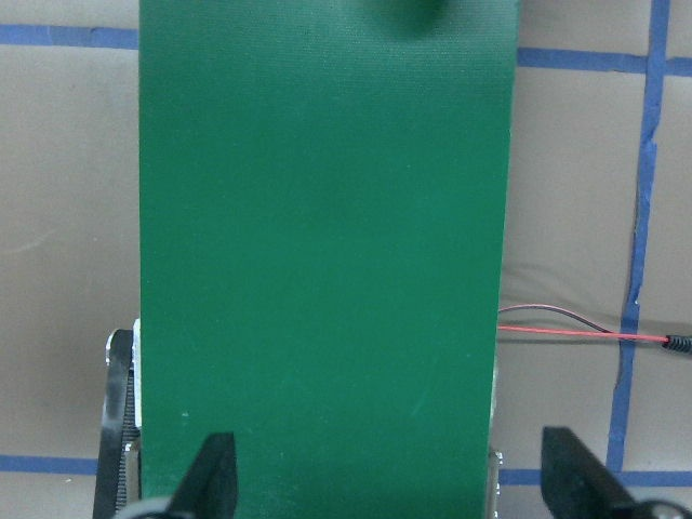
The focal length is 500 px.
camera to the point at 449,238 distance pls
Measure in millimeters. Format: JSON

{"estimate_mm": 204}

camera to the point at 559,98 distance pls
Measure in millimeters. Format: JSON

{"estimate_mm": 270}

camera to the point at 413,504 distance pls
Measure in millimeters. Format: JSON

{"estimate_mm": 218}

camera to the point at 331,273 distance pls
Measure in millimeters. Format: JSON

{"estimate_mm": 205}

